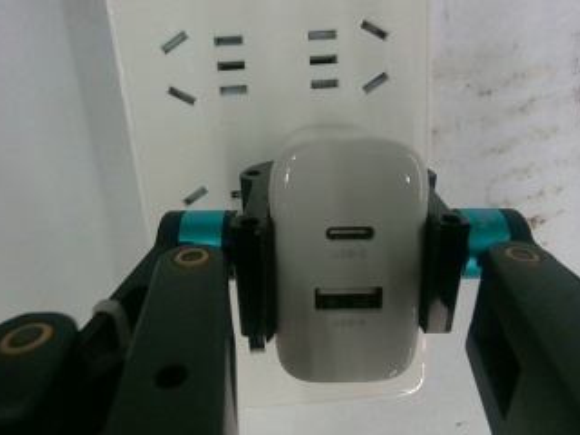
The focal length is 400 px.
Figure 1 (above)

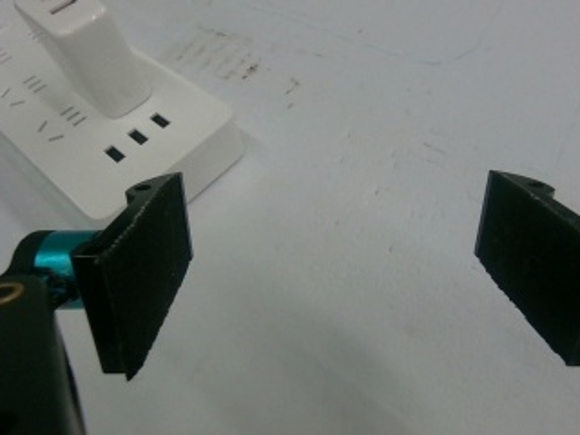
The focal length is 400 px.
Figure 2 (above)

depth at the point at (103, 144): 196 mm
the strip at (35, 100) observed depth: 219 mm
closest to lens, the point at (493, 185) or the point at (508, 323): The point at (493, 185)
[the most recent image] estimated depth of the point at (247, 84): 256 mm
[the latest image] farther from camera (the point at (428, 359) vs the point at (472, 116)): The point at (472, 116)
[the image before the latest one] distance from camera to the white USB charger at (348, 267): 84 mm
